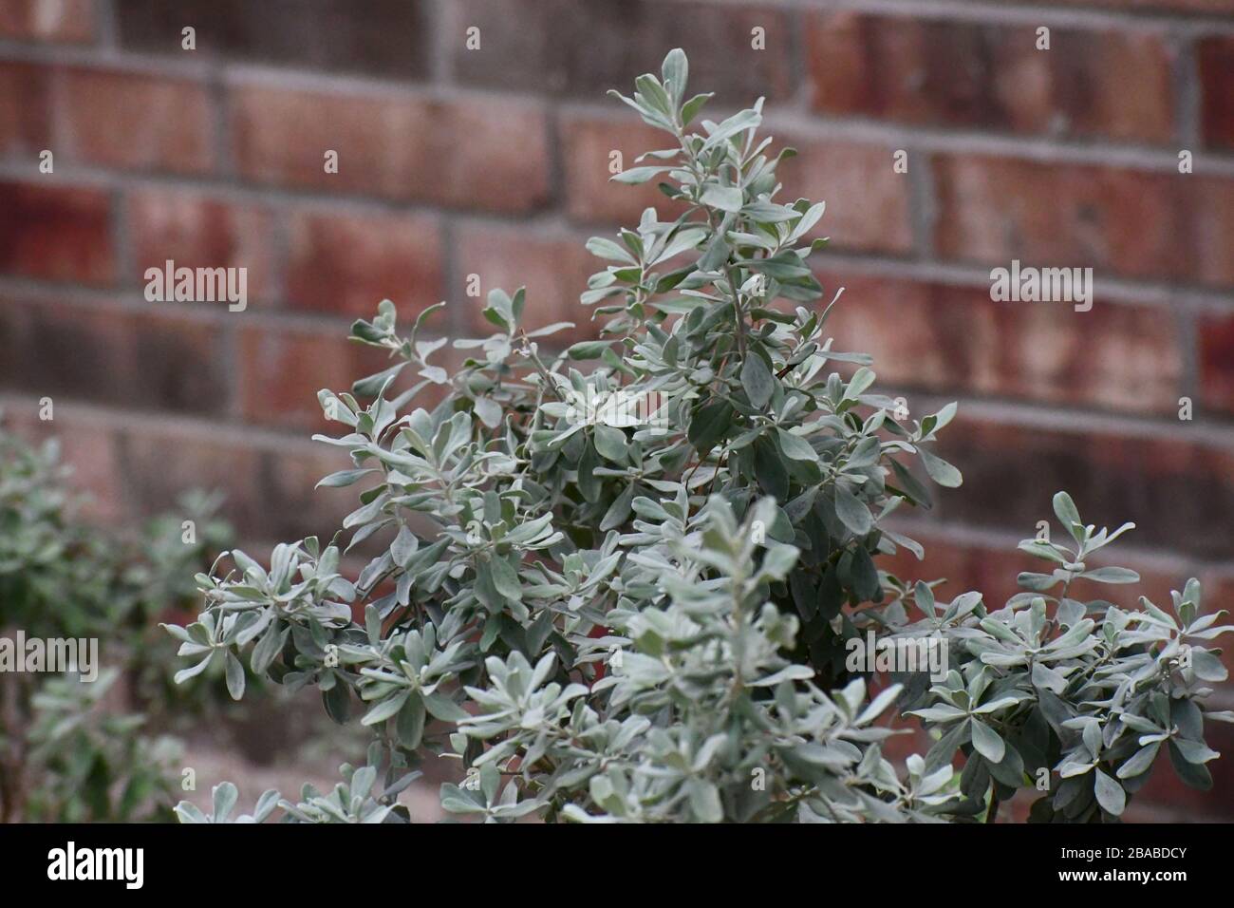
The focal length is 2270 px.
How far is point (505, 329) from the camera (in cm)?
93.8
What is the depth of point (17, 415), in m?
1.467
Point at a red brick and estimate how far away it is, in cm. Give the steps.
Location: (991, 75)
Endpoints: (811, 58), (1168, 93)
Size in the image = sqrt((1168 - 811)**2 + (93 - 58)**2) = 359 px
True size ~ 19.5 cm
Depth = focal length * true size / size in the image = 2270 * 19.5 / 359 = 123.3 cm
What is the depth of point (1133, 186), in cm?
121.7
